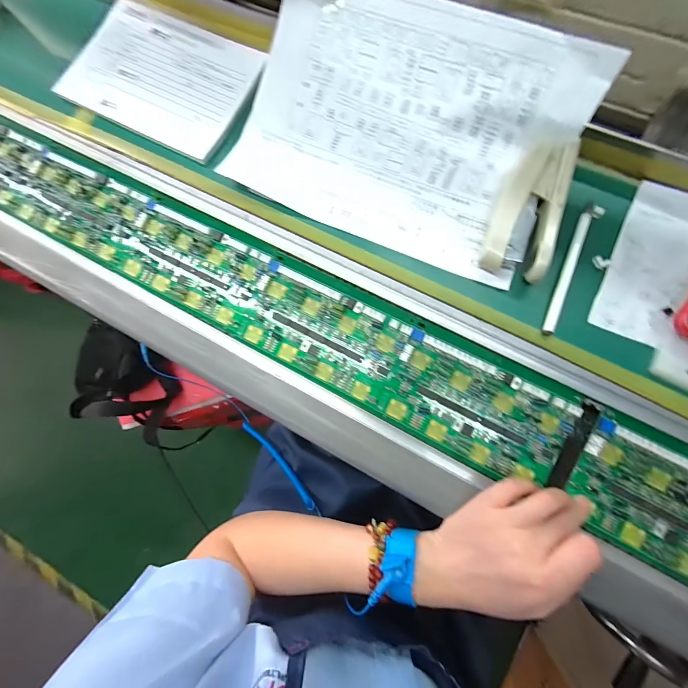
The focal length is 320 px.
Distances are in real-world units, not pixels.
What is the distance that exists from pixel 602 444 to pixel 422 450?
0.480ft

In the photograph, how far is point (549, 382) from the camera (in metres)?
0.276

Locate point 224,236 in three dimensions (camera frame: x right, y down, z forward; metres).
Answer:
(-0.123, -0.110, 0.326)

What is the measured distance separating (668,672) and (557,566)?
8.07 inches

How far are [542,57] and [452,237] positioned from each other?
0.498ft

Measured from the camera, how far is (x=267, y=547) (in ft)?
0.961

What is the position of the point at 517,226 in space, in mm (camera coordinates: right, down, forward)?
(145, -98, 266)

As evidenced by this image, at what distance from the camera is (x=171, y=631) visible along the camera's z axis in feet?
0.664

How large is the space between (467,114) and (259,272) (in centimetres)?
24.3

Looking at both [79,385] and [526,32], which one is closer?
[526,32]

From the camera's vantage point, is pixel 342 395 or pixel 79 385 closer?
pixel 342 395

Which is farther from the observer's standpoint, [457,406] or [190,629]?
[457,406]

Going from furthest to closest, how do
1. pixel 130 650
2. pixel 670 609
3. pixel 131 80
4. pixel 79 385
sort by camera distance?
pixel 79 385
pixel 131 80
pixel 670 609
pixel 130 650

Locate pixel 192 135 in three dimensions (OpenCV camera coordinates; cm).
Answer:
(-15.8, -21.8, 33.0)

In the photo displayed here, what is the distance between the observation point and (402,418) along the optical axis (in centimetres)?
28.9

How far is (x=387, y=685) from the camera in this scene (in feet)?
0.737

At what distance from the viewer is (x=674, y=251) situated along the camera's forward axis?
10.57 inches

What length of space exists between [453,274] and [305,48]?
10.10 inches

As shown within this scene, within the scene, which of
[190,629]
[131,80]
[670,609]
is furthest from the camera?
[131,80]

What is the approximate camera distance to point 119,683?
16.5 cm

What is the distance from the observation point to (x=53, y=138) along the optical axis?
0.357 metres

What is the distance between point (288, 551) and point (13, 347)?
1891mm

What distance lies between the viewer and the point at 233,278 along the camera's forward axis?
1.061 ft
